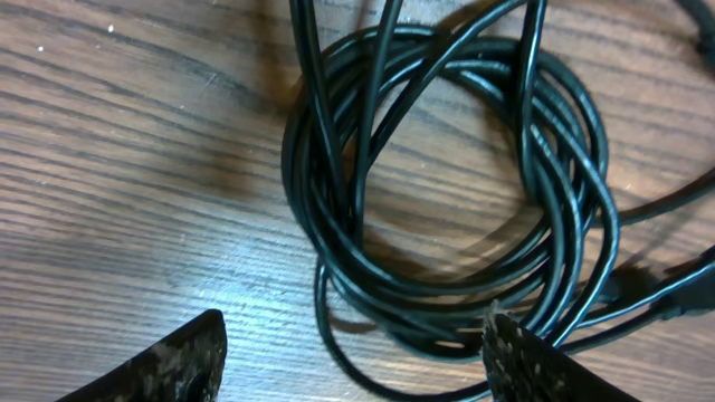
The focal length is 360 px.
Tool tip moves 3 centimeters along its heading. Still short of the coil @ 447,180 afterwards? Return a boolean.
true
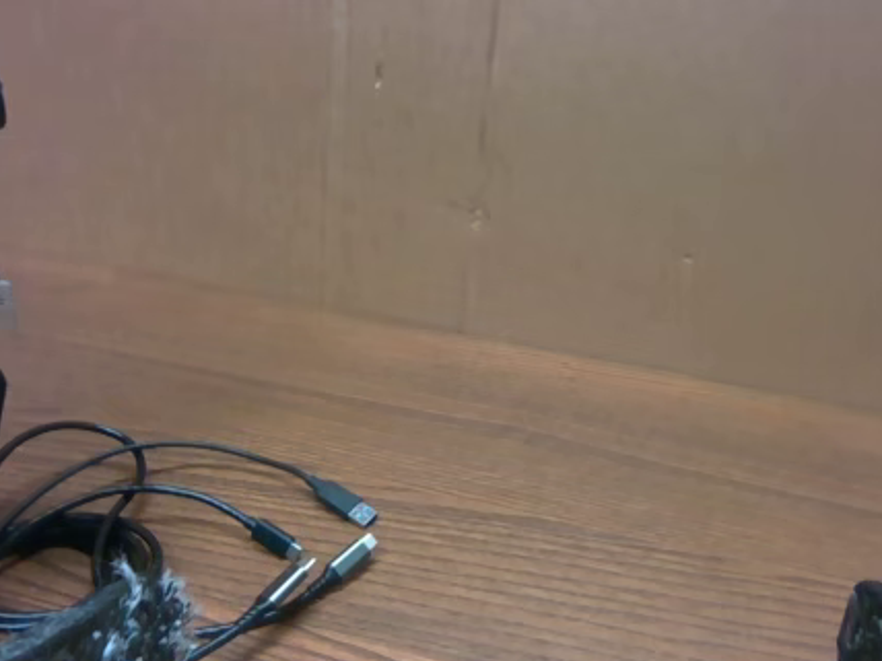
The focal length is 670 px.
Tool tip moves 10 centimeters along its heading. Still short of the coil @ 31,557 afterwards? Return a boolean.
true
